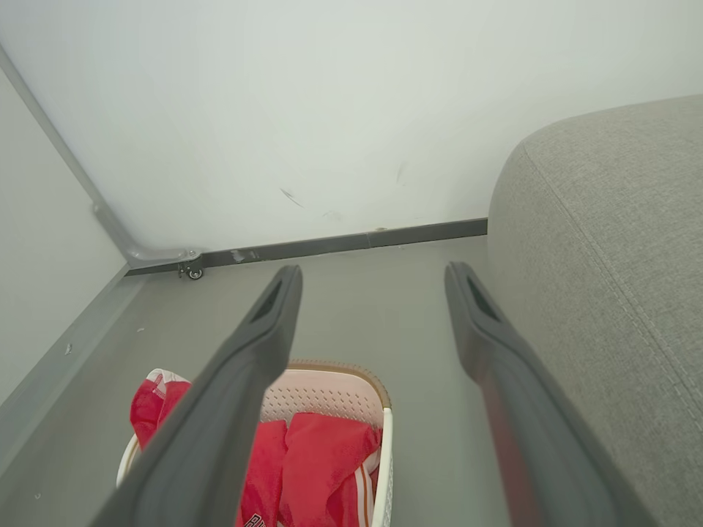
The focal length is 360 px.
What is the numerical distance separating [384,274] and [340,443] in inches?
18.29

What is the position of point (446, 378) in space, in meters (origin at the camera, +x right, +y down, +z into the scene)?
(0.163, 0.196, 0.606)

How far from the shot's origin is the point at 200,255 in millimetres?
978

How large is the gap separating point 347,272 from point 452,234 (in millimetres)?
268

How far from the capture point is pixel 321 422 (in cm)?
47.0

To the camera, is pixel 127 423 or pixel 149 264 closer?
pixel 127 423

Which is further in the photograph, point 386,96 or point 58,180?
point 58,180

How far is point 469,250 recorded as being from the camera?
84.5cm

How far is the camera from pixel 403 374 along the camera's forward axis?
63.1 cm

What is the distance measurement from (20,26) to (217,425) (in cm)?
103.7

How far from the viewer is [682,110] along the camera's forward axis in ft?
1.187

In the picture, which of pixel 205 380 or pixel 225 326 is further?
pixel 225 326

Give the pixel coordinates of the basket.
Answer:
(324, 389)

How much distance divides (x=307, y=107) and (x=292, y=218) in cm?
26.2

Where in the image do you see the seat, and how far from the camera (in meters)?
(676, 257), 0.238 meters

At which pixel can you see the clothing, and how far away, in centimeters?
(317, 462), 41.4 centimeters

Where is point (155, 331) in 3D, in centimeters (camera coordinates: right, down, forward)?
(-46.9, 16.2, 86.3)

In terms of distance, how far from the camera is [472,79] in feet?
2.214

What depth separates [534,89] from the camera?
26.41 inches

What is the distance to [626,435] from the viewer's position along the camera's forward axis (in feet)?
0.689
